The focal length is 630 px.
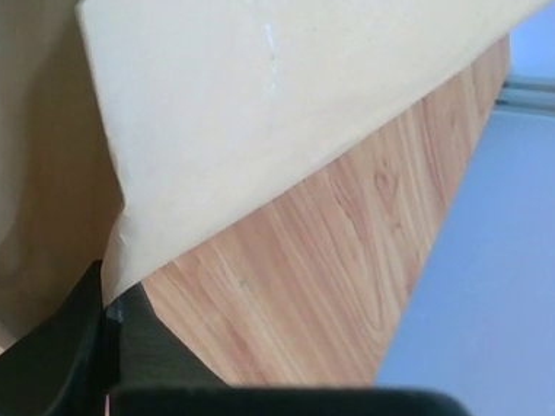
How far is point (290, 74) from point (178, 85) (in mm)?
31

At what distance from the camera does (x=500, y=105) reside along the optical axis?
76.3 cm

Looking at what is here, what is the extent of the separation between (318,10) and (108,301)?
10.7 centimetres

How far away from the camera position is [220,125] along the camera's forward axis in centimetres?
16.4

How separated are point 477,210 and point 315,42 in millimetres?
565

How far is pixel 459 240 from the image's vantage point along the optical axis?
69.1cm

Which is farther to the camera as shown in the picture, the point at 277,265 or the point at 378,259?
the point at 378,259

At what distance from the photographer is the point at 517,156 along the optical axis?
0.729m

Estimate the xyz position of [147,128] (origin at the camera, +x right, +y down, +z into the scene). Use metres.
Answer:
(-0.033, -0.020, 0.157)

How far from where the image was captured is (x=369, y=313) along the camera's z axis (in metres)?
0.514

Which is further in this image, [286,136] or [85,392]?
[286,136]

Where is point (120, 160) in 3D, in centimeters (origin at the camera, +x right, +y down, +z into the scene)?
(-3.9, -1.2, 15.3)

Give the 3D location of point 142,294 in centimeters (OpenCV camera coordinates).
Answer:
(-2.6, 1.6, 11.7)

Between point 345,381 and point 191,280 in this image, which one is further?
point 345,381

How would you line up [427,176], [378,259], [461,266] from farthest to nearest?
[461,266], [427,176], [378,259]

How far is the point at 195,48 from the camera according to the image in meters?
0.166

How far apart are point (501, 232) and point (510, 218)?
1.8 cm

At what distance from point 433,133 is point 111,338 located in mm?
480

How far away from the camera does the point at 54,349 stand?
8.5cm

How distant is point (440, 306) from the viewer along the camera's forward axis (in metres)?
0.657

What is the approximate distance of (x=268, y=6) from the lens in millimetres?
173

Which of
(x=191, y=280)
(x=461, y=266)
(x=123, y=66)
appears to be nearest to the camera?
(x=123, y=66)

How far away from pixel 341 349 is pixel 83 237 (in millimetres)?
350
